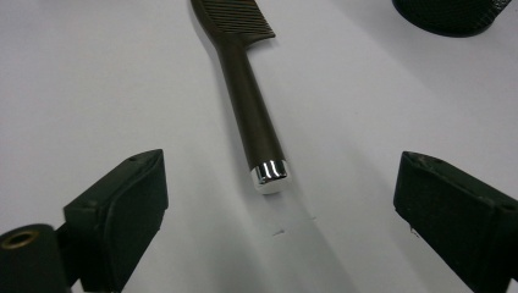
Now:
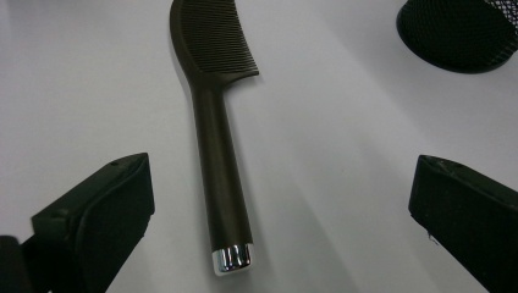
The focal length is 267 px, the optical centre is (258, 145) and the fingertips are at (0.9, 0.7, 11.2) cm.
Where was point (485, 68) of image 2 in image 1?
[472, 32]
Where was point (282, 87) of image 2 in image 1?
[296, 48]
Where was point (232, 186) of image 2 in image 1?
[263, 117]
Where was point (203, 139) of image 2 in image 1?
[233, 84]
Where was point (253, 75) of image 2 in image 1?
[270, 37]
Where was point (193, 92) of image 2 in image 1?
[218, 49]
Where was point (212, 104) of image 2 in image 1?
[238, 56]
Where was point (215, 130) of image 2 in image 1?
[243, 76]
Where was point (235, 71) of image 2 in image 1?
[253, 32]
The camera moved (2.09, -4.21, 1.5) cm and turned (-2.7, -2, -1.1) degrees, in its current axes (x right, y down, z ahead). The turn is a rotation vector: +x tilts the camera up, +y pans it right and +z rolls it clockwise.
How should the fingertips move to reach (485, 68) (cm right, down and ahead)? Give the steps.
Match in image 1: (472, 32)
Lens distortion: small
Without the rotation = (472, 32) rotated by (2.7, 2, 1.1) degrees = (495, 18)
Parallax in y = 18 - 68 = -50 px
Pixels from centre = 18 - 145 = -127 px
Depth = (focal length · move down - pixels from centre · move ahead) / parallax = (267 · (-4.21) - (-127) · 1.5) / (-50) = (-1124.07 - (-190.5)) / (-50) = -933.57 / (-50) = 18.7 cm
Right of the camera ≈ 16.1 cm
Down from the camera ≈ -5.4 cm
Offset = (right, down, depth) - fingertips = (16.1, -5.4, 18.7) - (0.9, 0.7, 11.2) = (15.2, -6.1, 7.5) cm
Would the fingertips close on that exact spot? no
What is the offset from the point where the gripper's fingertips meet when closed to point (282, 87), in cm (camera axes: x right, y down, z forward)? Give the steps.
Match in image 1: (296, 48)
Lens distortion: small
Without the rotation = (296, 48) rotated by (2.7, 2, 1.1) degrees = (308, 34)
Parallax in y = 34 - 87 = -53 px
Pixels from centre = 34 - 145 = -111 px
Depth = (focal length · move down - pixels from centre · move ahead) / parallax = (267 · (-4.21) - (-111) · 1.5) / (-53) = (-1124.07 - (-166.5)) / (-53) = -957.57 / (-53) = 18.1 cm
Right of the camera = (x - centre x) · depth / focal length = (282 - 258) · 18.1 / 267 = 1.6 cm
Down from the camera = (y - centre y) · depth / focal length = (87 - 145) · 18.1 / 267 = -3.9 cm
Offset = (right, down, depth) - fingertips = (1.6, -3.9, 18.1) - (0.9, 0.7, 11.2) = (0.7, -4.6, 6.9) cm
Would the fingertips close on that exact spot? no
